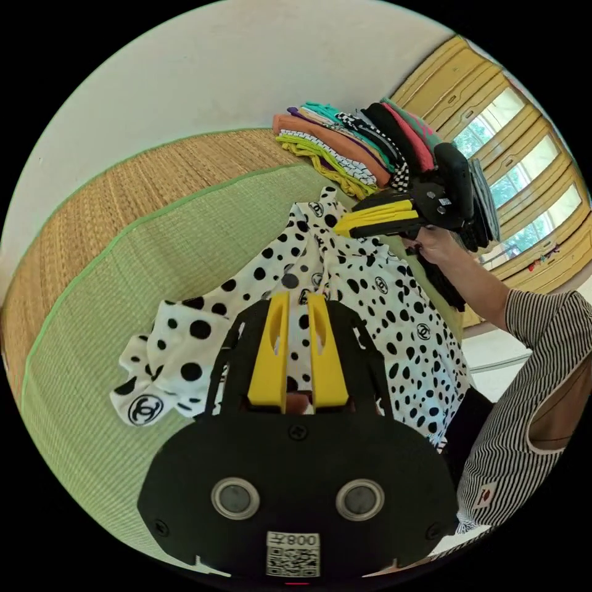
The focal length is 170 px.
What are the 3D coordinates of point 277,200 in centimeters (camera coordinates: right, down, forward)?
(-3.8, -18.4, 28.4)

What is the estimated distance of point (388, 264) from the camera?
0.32 m

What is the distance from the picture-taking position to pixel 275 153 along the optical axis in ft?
1.14

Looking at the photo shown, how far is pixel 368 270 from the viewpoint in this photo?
298 mm

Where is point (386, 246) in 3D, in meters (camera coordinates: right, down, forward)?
(0.183, -0.115, 0.326)

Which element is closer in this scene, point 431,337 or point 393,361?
point 393,361

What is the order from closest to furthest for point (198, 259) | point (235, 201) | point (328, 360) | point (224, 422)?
point (224, 422) < point (328, 360) < point (198, 259) < point (235, 201)

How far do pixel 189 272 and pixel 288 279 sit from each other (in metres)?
0.13

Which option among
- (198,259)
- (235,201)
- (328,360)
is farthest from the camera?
(235,201)

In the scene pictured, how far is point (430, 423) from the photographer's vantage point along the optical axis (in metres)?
0.23

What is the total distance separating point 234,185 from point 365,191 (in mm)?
301

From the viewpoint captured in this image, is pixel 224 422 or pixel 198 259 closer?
pixel 224 422

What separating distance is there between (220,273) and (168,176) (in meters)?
0.23

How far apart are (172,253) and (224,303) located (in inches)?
3.94

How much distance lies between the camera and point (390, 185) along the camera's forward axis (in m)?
0.35

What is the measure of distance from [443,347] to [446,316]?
137 millimetres

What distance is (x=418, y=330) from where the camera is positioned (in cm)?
28.7

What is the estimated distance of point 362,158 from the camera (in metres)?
0.32

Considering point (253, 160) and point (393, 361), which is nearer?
point (393, 361)

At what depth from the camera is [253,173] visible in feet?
0.94

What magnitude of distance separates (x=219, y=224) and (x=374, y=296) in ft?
0.89

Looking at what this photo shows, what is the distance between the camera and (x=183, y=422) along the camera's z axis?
0.13 meters

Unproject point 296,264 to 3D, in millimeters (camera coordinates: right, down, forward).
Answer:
(-3, -54, 249)
